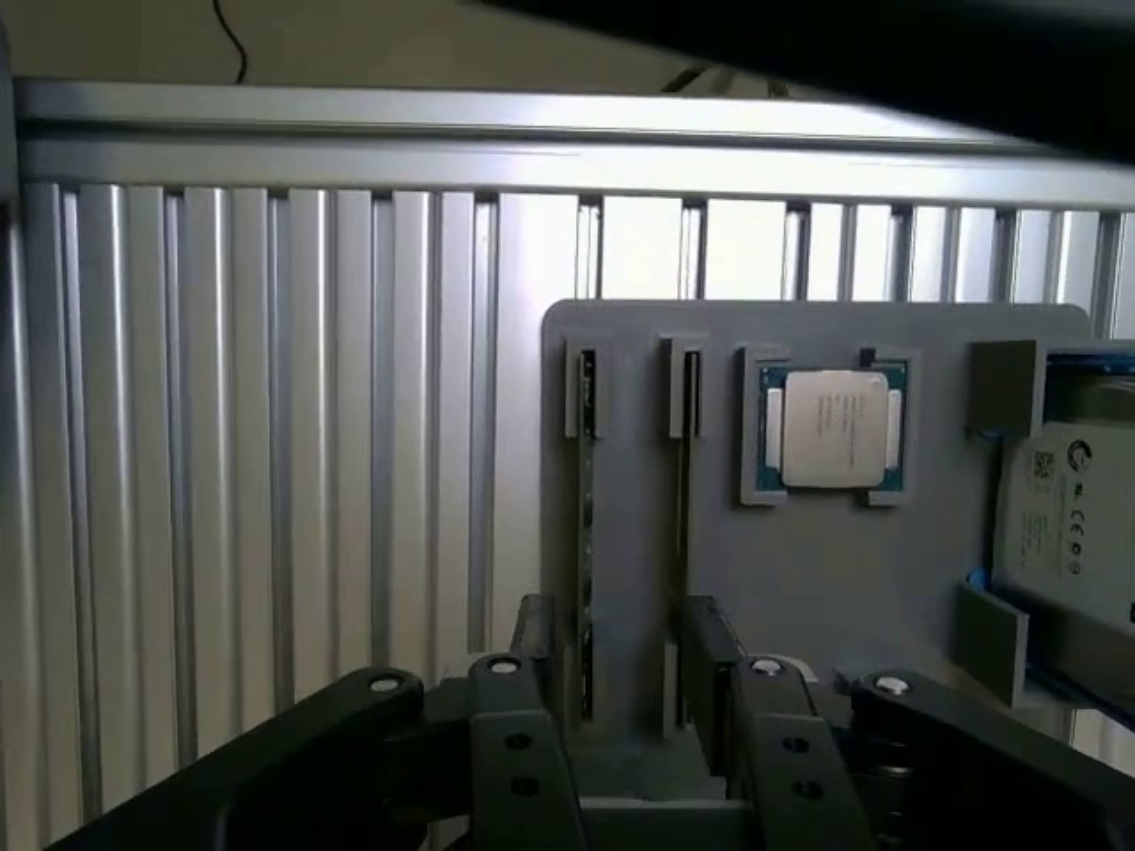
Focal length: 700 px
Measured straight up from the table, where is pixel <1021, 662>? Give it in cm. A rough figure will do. 5
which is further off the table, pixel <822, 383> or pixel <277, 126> pixel <822, 383>
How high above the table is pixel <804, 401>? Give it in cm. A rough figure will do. 2
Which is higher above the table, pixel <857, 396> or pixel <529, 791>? pixel <529, 791>
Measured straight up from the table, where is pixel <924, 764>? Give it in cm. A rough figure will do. 18
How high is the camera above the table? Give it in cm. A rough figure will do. 27
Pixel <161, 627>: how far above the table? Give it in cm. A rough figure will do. 0
